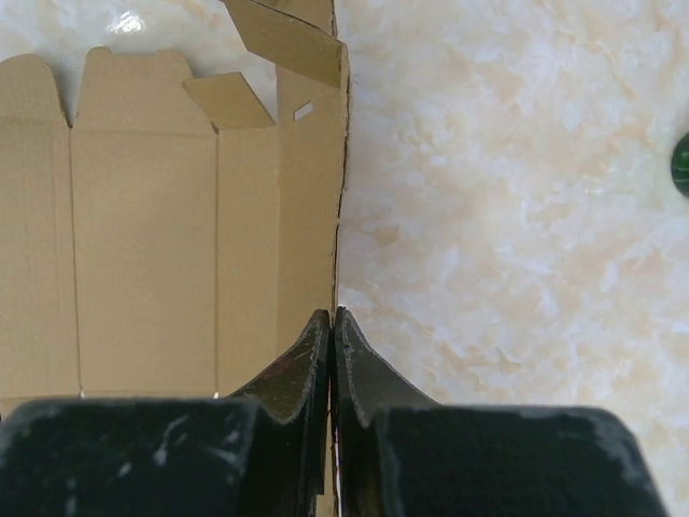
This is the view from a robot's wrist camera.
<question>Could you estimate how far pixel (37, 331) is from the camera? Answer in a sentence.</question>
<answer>In camera coordinates, pixel (37, 331) has a depth of 26.1 cm.</answer>
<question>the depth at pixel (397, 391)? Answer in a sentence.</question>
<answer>Looking through the camera, pixel (397, 391) is about 8.0 cm away.</answer>
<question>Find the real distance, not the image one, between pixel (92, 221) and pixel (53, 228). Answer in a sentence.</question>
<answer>The direct distance between pixel (92, 221) and pixel (53, 228) works out to 2.3 cm.</answer>
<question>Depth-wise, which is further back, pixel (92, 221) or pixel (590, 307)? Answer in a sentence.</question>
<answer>Comparing pixel (92, 221) with pixel (590, 307), the object at greater depth is pixel (590, 307).</answer>
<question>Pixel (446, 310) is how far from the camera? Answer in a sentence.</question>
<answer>The z-distance from the camera to pixel (446, 310) is 31.7 cm.</answer>
